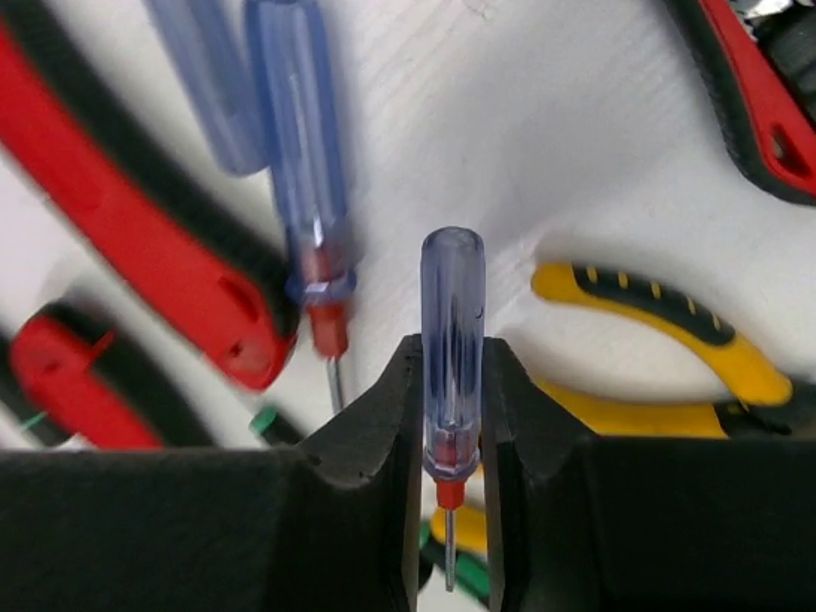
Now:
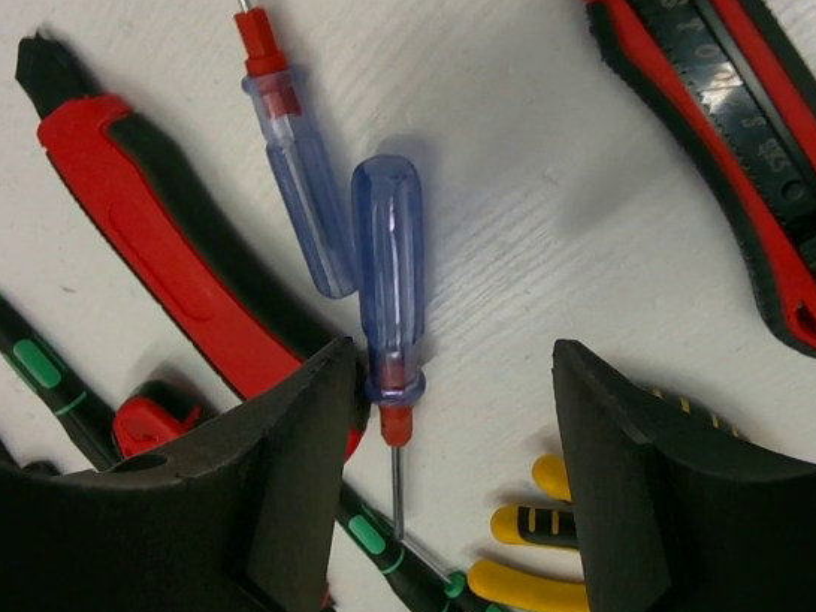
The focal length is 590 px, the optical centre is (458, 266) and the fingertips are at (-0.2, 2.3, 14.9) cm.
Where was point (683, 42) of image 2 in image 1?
out of view
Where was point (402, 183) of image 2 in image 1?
[297, 10]
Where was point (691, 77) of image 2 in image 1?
out of view
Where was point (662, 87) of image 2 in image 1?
out of view
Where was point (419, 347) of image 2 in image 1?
[343, 231]
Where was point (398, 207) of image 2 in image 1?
[295, 43]
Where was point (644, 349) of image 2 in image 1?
[604, 225]
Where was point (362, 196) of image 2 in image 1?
[253, 34]
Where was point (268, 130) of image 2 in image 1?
out of view
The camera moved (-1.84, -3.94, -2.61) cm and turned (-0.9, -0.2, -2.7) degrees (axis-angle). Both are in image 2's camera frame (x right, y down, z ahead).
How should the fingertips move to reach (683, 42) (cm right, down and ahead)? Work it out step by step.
Same point in image 1: out of view, so can't triangulate
Depth ≈ 13.0 cm
Right of the camera = (x − centre x) × depth ÷ focal length = (683 − 458) × 13.0 ÷ 590 = 5.0 cm
Down from the camera = (y − centre y) × depth ÷ focal length = (42 − 266) × 13.0 ÷ 590 = -4.9 cm
From the fingertips = (right, down, depth) − fingertips = (5.0, -4.9, 13.0) − (-0.2, 2.3, 14.9) = (5.2, -7.2, -1.9) cm
Between the fingers? no
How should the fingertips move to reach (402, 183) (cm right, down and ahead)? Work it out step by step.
Same point in image 1: (297, 10)
Lens distortion: small
Without the rotation = (297, 10) rotated by (0.9, 0.2, 2.7) degrees = (311, -8)
Disparity in y = -8 − 183 = -191 px
Pixels from centre = -8 − 266 = -274 px
Depth = (focal length × move down − pixels from centre × move ahead) ÷ disparity = (590 × (-3.94) − (-274) × (-2.61)) ÷ (-191) = (-2324.6 − 715.14) ÷ (-191) = -3039.74 ÷ (-191) = 15.9 cm
Right of the camera = (x − centre x) × depth ÷ focal length = (402 − 458) × 15.9 ÷ 590 = -1.5 cm
Down from the camera = (y − centre y) × depth ÷ focal length = (183 − 266) × 15.9 ÷ 590 = -2.2 cm
From the fingertips = (right, down, depth) − fingertips = (-1.5, -2.2, 15.9) − (-0.2, 2.3, 14.9) = (-1.3, -4.5, 1.0) cm
Between the fingers? no
